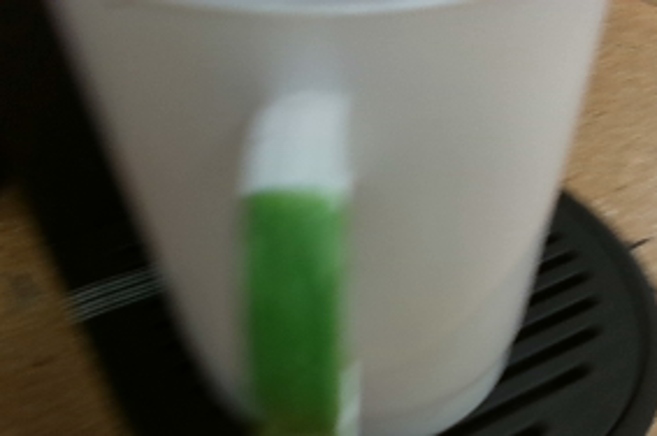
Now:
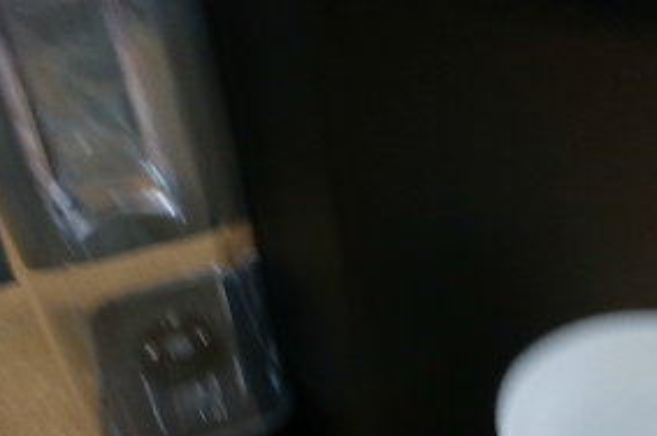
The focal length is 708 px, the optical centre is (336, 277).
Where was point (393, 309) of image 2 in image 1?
out of view
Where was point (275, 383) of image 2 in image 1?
out of view
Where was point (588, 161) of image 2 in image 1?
out of view
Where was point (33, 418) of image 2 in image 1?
out of view
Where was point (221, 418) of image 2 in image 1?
out of view
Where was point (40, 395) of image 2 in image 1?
out of view
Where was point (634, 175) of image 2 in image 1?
out of view
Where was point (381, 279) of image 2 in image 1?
out of view
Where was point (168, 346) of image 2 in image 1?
out of view
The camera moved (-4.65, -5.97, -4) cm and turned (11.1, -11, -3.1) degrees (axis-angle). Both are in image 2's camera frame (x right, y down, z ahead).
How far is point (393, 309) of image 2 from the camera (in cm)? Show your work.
Match in image 1: out of view, so can't triangulate
Estimated depth ≈ 16.8 cm
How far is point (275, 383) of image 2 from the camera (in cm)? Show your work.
Match in image 1: out of view, so can't triangulate
Estimated depth ≈ 26.6 cm
